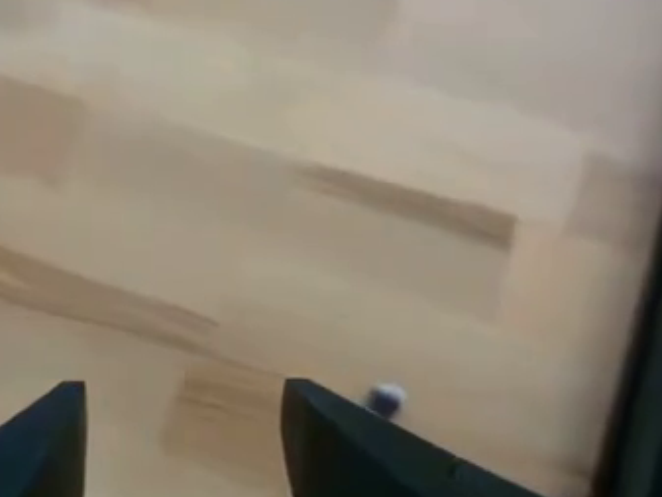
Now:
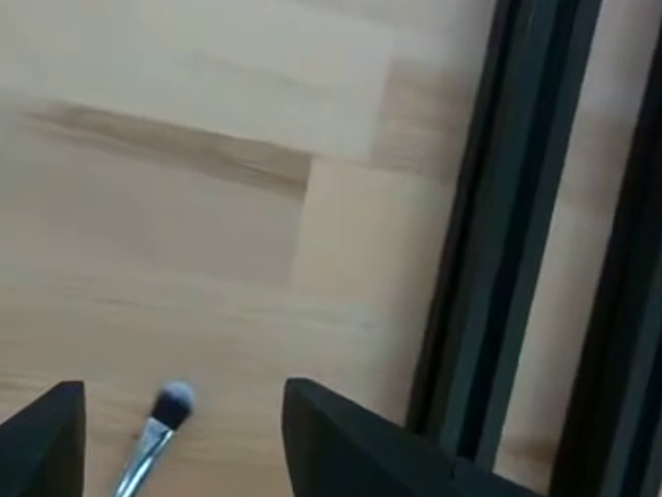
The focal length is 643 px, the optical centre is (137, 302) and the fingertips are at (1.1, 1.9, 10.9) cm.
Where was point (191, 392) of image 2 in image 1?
[401, 392]
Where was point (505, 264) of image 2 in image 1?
out of view
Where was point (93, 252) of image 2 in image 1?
[332, 273]
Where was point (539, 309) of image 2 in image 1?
out of view
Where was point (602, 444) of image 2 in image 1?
out of view
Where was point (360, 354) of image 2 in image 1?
[555, 388]
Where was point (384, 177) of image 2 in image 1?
[579, 242]
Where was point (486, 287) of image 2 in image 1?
out of view
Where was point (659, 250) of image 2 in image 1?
out of view
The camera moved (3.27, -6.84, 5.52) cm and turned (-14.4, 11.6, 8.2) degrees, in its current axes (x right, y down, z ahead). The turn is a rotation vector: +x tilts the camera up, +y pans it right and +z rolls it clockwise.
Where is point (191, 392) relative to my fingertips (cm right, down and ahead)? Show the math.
Same point in image 1: (401, 392)
Lens distortion: small
Without the rotation = (401, 392) rotated by (14.4, -11.6, -8.2) degrees = (257, 202)
Shift in y = 202 - 392 = -190 px
Pixels from centre = 202 - 302 = -100 px
Depth = (focal length * move down - pixels from centre * move ahead) / shift = (643 * (-6.84) - (-100) * 5.52) / (-190) = (-4398.12 - (-552)) / (-190) = -3846.12 / (-190) = 20.2 cm
Right of the camera = (x - centre x) * depth / focal length = (191 - 137) * 20.2 / 643 = 1.7 cm
Down from the camera = (y - centre y) * depth / focal length = (392 - 302) * 20.2 / 643 = 2.8 cm
Offset = (right, down, depth) - fingertips = (1.7, 2.8, 20.2) - (1.1, 1.9, 10.9) = (0.6, 0.9, 9.3) cm
Would closing now pinch that exact spot? no
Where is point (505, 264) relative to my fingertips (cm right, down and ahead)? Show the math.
Same point in image 1: out of view, so can't triangulate
Depth by eye ≈ 19.2 cm
Right of the camera = (x - centre x) * depth / focal length = (505 - 137) * 19.2 / 643 = 11.0 cm
Down from the camera = (y - centre y) * depth / focal length = (264 - 302) * 19.2 / 643 = -1.1 cm
Offset = (right, down, depth) - fingertips = (11.0, -1.1, 19.2) - (1.1, 1.9, 10.9) = (9.9, -3.0, 8.3) cm
Would closing now pinch that exact spot? no
